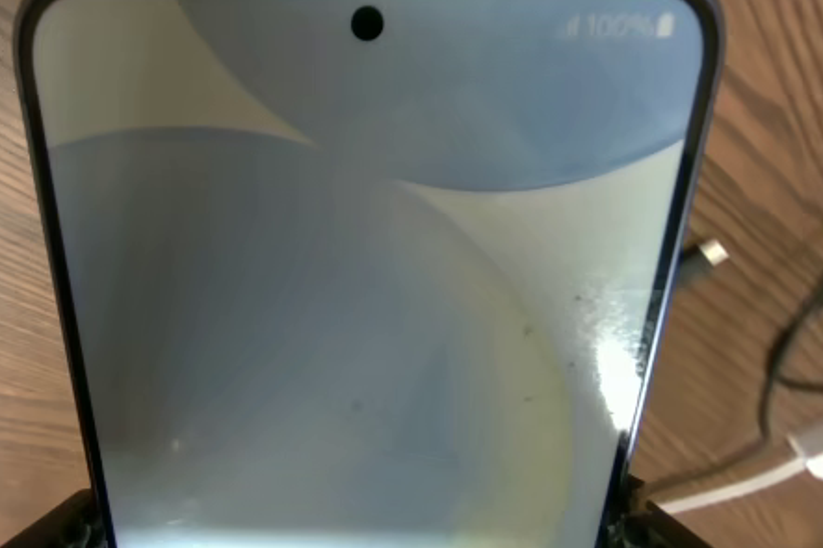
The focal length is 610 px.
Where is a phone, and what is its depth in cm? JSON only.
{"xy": [366, 164], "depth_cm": 6.5}
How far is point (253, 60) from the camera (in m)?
0.062
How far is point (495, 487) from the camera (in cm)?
8.2
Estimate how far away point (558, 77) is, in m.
0.062
